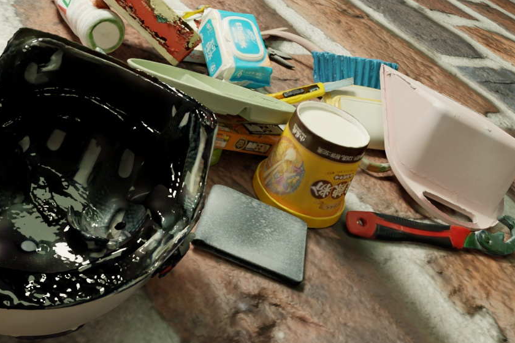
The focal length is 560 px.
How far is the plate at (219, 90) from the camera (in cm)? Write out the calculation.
Edges: (126, 62), (292, 115)
Actual span ≈ 22.5 cm
Span in the image = √((292 − 126)² + (115 − 62)²) = 174 px
Distance = focal length × actual span ÷ span in the image = 560 × 22.5 ÷ 174 = 72.4 cm
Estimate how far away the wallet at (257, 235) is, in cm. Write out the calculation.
Edges: (201, 213), (305, 257)
Actual span ≈ 12.1 cm
Span in the image = √((305 − 201)² + (257 − 213)²) = 113 px
Distance = focal length × actual span ÷ span in the image = 560 × 12.1 ÷ 113 = 60.0 cm
